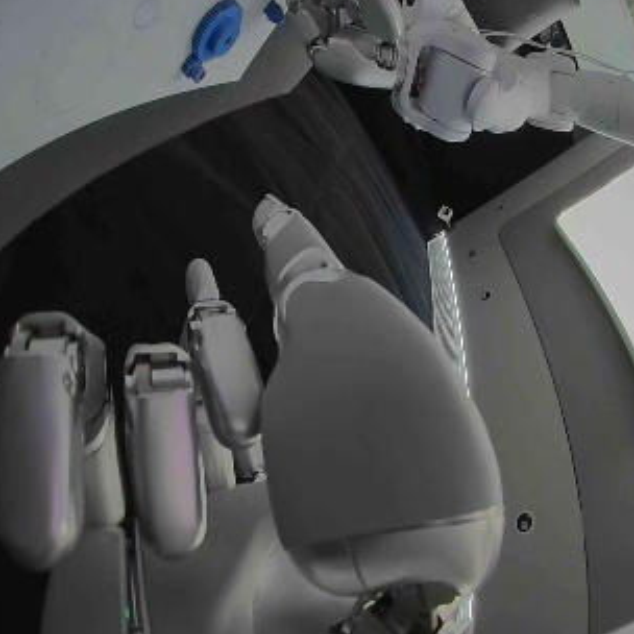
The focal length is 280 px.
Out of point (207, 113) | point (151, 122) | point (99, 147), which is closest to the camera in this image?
point (99, 147)

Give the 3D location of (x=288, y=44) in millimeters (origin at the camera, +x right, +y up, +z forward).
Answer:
(-40, 414, 437)

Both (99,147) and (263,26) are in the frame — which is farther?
(263,26)

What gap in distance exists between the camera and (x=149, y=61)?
174 millimetres

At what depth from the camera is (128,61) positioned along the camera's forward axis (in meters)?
0.15

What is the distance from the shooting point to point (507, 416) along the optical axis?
4.730 ft

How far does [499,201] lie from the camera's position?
8.434 ft

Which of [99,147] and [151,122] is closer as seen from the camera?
[99,147]

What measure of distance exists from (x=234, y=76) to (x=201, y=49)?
0.17 m

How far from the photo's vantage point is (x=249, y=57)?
0.34m

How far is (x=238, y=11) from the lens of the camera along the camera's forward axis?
205mm

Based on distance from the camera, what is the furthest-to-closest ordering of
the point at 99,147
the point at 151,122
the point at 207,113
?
the point at 207,113 → the point at 151,122 → the point at 99,147

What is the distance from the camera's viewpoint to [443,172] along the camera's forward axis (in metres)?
2.55

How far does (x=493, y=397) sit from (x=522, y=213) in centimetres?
162.8

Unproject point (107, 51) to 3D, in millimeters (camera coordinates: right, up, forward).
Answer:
(-141, 152, 125)

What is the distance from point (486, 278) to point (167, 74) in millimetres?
2495

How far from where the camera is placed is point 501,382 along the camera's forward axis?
1.58 meters

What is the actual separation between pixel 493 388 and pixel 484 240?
131.7 cm

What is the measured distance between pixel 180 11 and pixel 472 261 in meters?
2.70

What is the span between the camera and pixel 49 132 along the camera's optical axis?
12.5 cm

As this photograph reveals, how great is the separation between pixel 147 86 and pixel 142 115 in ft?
0.19

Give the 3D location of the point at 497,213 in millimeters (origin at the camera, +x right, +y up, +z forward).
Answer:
(1846, 820, 2490)
